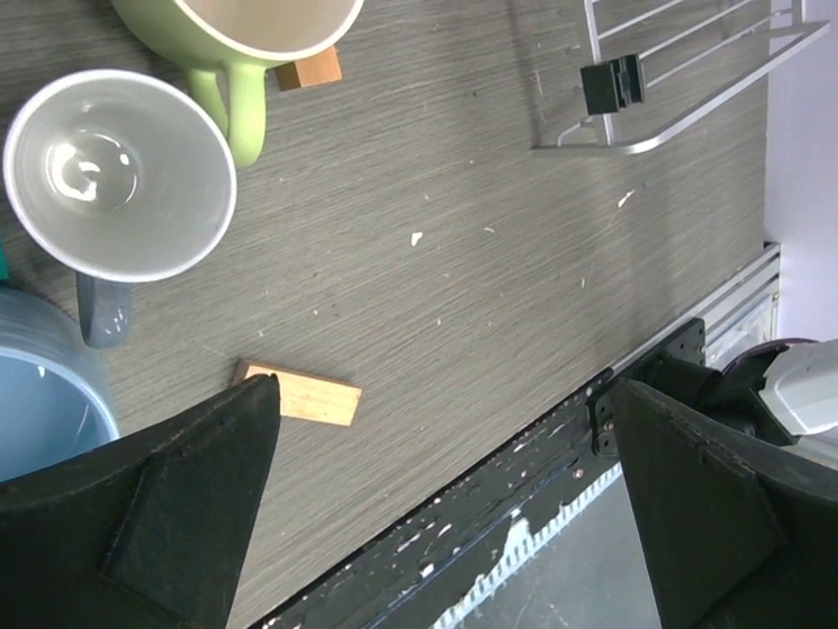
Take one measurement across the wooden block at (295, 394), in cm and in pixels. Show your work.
Physical size ≈ 2.5 cm
Endpoints: (291, 416), (300, 374)
Apparent size = √((300 - 291)² + (416 - 374)²) = 43 px
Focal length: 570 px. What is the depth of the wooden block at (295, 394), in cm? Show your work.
Depth = focal length · physical size / apparent size = 570 · 2.5 / 43 = 33.1 cm
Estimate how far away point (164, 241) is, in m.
0.21
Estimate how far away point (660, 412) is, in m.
0.12
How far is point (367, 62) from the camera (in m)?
0.32
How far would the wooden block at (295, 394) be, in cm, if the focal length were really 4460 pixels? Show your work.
Depth = focal length · physical size / apparent size = 4460 · 2.5 / 43 = 259.3 cm
